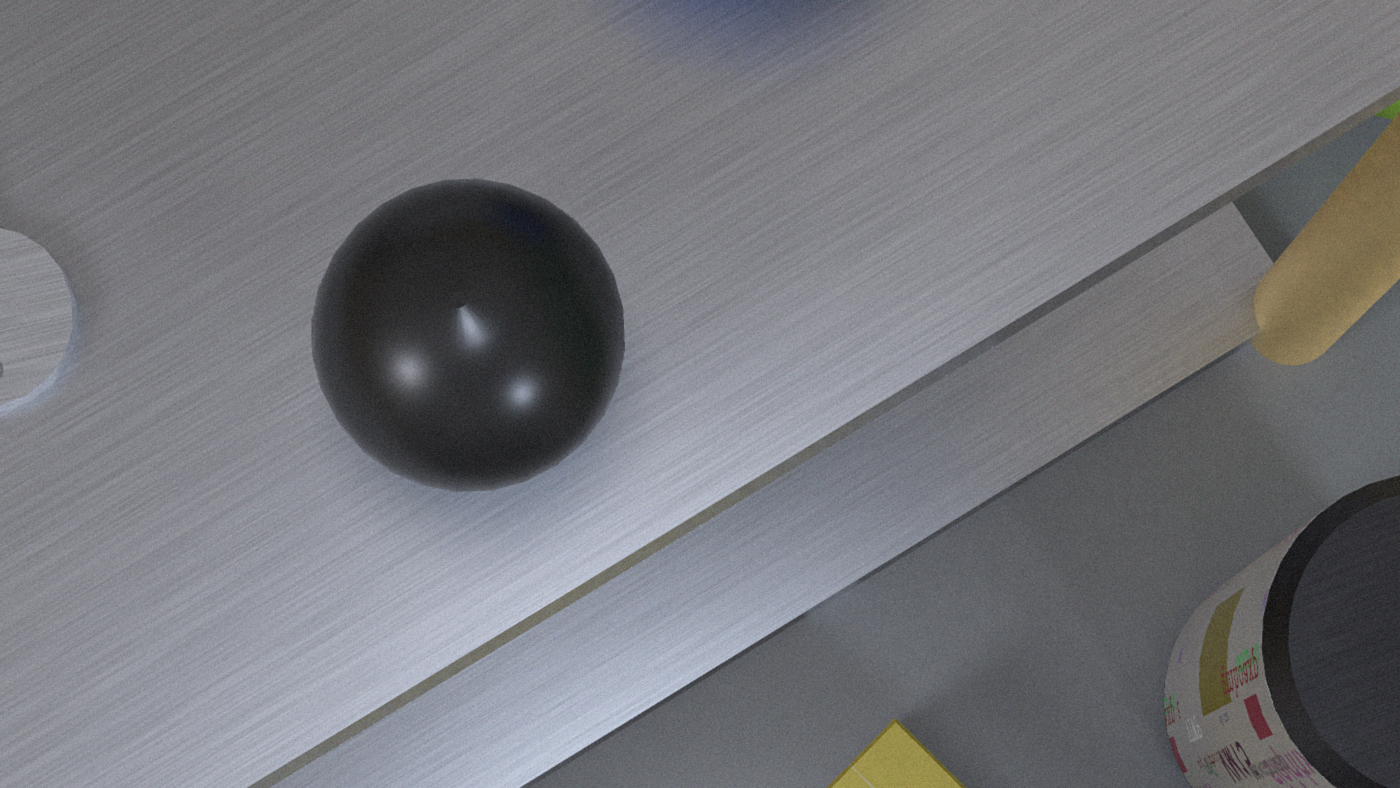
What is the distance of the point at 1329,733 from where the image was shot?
0.556 meters

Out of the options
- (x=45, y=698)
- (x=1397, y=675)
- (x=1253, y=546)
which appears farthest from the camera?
(x=1253, y=546)

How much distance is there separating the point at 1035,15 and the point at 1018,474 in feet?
0.797

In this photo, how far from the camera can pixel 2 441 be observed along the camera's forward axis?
43.0 centimetres

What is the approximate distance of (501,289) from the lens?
1.287 feet

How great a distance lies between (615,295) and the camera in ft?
1.338

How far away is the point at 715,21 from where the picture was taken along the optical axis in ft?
1.456

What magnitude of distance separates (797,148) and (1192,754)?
0.844ft

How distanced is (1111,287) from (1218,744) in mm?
115

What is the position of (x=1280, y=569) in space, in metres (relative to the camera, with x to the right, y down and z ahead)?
(0.109, 0.033, 0.565)

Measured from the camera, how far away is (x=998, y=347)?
0.681 meters

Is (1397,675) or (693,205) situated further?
(1397,675)

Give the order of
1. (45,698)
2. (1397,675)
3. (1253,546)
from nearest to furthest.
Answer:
(45,698)
(1397,675)
(1253,546)

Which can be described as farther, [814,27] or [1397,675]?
[1397,675]

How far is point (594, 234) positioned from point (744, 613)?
24.3 centimetres

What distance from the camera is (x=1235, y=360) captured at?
0.694 metres

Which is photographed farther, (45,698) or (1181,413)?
(1181,413)

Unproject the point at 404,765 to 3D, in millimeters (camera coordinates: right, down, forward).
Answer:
(-65, 81, 661)

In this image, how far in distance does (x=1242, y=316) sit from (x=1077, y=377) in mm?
40

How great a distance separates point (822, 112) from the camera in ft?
1.448

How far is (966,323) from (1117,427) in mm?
263

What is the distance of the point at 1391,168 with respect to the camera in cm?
55.6

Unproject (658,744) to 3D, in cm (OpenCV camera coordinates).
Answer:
(-0.9, 7.9, 67.5)
